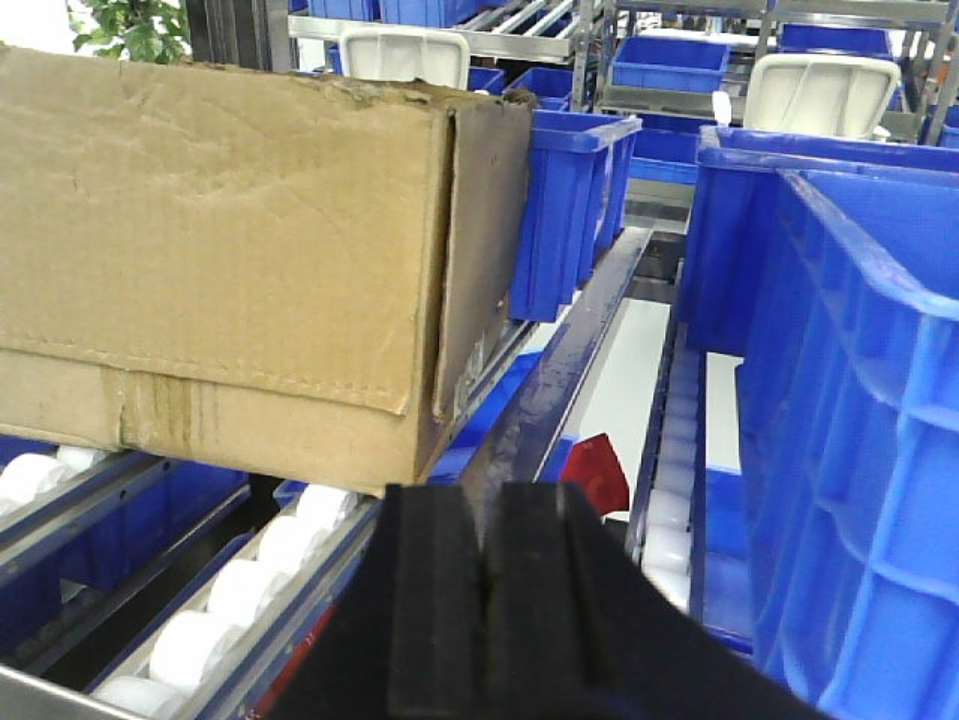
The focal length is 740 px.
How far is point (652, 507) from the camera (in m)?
0.43
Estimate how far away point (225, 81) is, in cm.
33.5
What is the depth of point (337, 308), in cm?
35.9
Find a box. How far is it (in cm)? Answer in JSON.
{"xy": [253, 254], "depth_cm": 35.8}
